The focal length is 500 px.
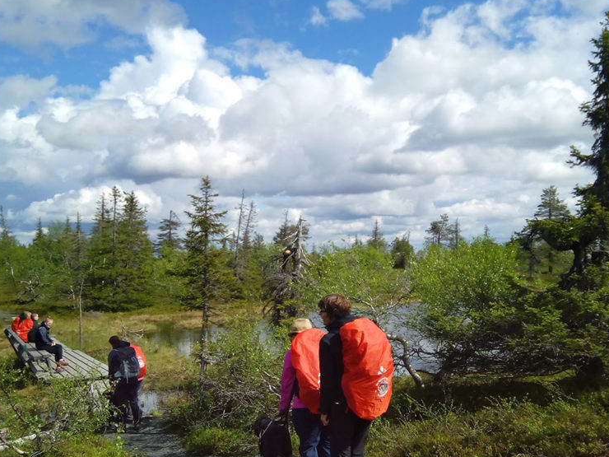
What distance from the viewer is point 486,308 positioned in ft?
33.2

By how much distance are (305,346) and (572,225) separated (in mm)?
7064

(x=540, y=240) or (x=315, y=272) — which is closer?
(x=540, y=240)

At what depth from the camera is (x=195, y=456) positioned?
8093mm

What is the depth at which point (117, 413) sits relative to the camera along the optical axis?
28.9 ft

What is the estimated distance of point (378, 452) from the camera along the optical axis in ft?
21.6

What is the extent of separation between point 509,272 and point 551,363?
1.86 m

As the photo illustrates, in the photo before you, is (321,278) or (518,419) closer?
(518,419)

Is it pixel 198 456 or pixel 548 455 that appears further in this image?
pixel 198 456

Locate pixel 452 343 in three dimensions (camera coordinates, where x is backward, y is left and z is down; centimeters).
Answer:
(-1023, -304, 239)

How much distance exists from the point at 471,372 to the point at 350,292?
304 centimetres

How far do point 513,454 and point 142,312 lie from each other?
43.0m

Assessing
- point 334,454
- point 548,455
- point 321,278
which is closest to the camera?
point 334,454

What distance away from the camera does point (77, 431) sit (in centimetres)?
777

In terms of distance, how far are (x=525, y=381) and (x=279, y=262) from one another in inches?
385

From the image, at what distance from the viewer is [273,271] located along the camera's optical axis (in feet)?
59.7

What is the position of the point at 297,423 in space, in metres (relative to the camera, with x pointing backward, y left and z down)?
(-5.07, 0.07, 2.03)

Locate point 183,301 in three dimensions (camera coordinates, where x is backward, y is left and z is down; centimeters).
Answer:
(-2109, 519, 318)

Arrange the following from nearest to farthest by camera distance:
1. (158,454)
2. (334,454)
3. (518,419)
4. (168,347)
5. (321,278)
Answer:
(334,454) < (518,419) < (158,454) < (321,278) < (168,347)

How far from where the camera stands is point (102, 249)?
147 ft

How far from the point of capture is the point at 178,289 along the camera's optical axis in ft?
147

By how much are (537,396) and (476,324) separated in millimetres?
1660

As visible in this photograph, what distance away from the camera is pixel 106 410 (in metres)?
8.11
